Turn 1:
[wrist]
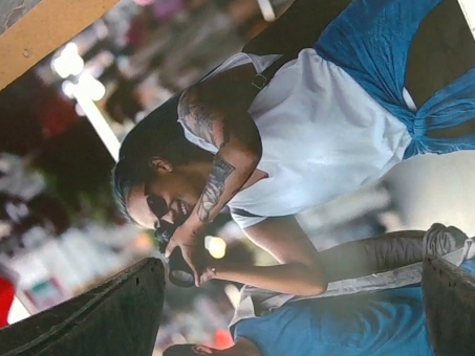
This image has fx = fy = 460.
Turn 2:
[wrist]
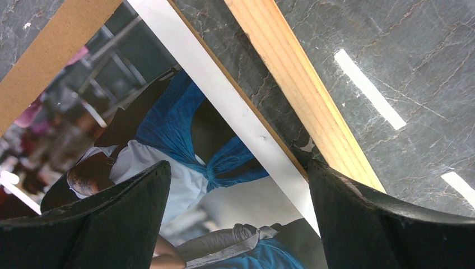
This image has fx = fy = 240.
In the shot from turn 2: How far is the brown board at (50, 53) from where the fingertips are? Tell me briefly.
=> I estimate 122 millimeters.
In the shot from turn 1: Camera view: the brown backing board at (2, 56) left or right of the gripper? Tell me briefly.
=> Going by the photo, left.
